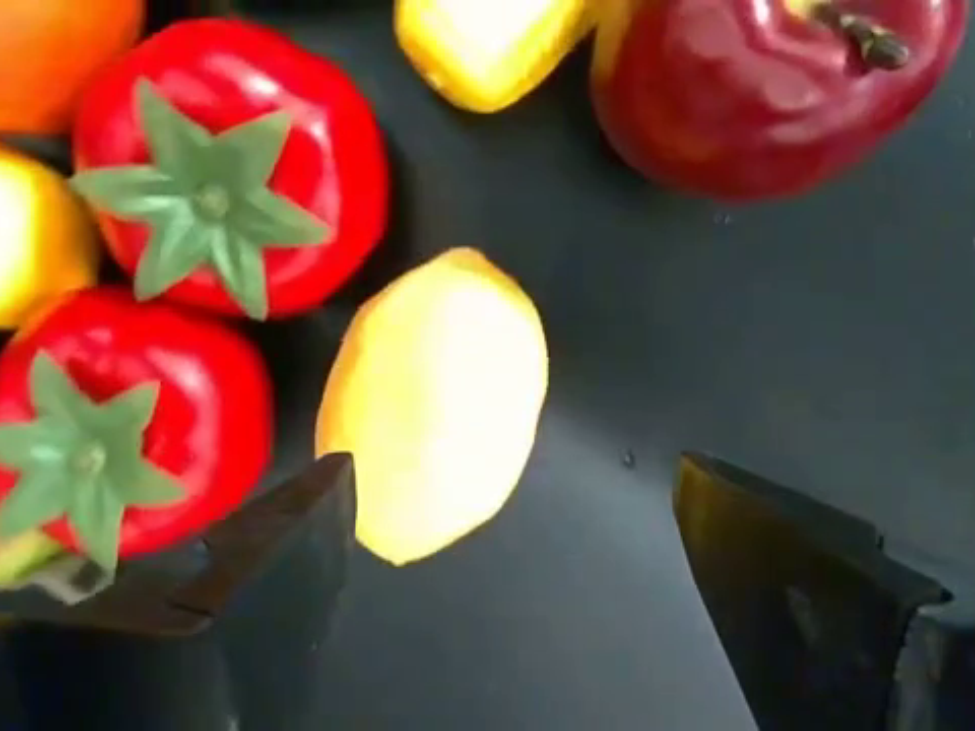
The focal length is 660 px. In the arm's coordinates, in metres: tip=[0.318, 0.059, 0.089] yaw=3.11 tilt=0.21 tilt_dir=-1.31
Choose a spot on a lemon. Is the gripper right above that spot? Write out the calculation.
Lemon: at (433, 396)
Spot straight below the gripper: (516, 402)
Error right in the picture ≈ -0.020 m
Error up in the picture ≈ 0.003 m
Picture right, in the arm's axes = (cos(yaw), sin(yaw)) = (cos(3.11), sin(3.11)) = (-1.000, 0.032)
Picture up, in the arm's axes = (-sin(yaw), cos(yaw)) = (-0.032, -1.000)
Move = error right * picture right + error up * picture up = -0.020 * (-1.000, 0.032) + 0.003 * (-0.032, -1.000) = (0.020, -0.004) m
New position = tip + move = (0.318, 0.059) + (0.020, -0.004) = (0.338, 0.055) m
Length of the move = sqrt(0.020^2 + (-0.004)^2) = 0.02040 m
Lined up (within 0.02 m)? 0.02040 >= 0.02, so no
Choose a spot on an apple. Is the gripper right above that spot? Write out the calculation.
Apple: at (758, 82)
Spot straight below the gripper: (516, 402)
Error right in the picture ≈ 0.048 m
Error up in the picture ≈ 0.073 m
Picture right, in the arm's axes = (cos(yaw), sin(yaw)) = (cos(3.11), sin(3.11)) = (-1.000, 0.032)
Picture up, in the arm's axes = (-sin(yaw), cos(yaw)) = (-0.032, -1.000)
Move = error right * picture right + error up * picture up = 0.048 * (-1.000, 0.032) + 0.073 * (-0.032, -1.000) = (-0.050, -0.071) m
New position = tip + move = (0.318, 0.059) + (-0.050, -0.071) = (0.268, -0.012) m
Length of the move = sqrt((-0.050)^2 + (-0.071)^2) = 0.087 m
Lined up (within 0.02 m)? 0.087 >= 0.02, so no
